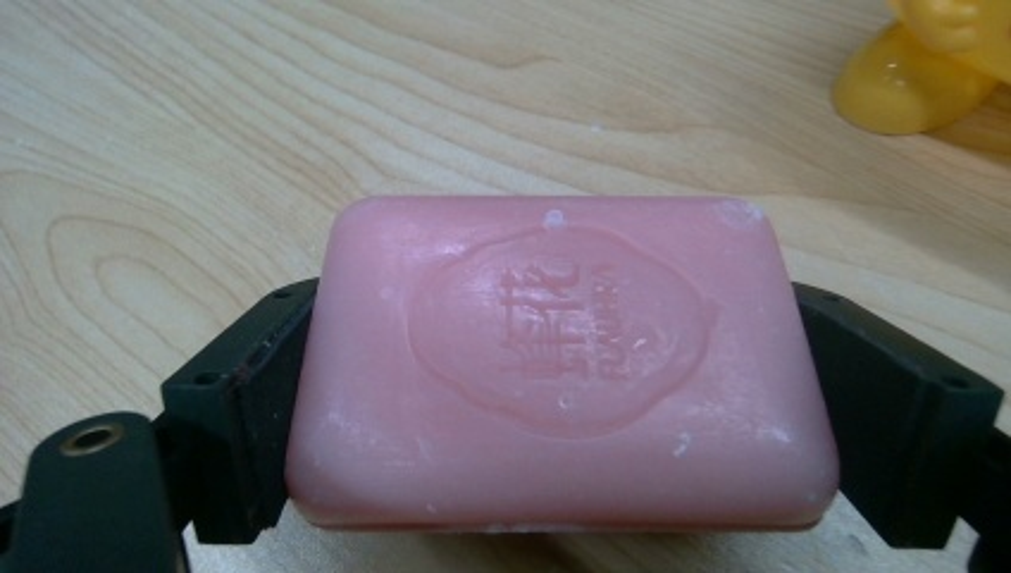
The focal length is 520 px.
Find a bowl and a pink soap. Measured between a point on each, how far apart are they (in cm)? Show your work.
Bowl: pixel (926, 72), depth: about 13.5 cm
Pink soap: pixel (561, 364), depth: about 6.9 cm
Gap in the image plane: about 12.2 cm
Depth gap = 13.5 - 6.9 = 6.6 cm
Distance = sqrt(gap in the image plane^2 + depth gap^2) = sqrt(12.2^2 + 6.6^2) = 13.9 cm
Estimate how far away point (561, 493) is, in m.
0.064
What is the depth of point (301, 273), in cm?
13.0
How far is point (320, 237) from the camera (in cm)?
13.5
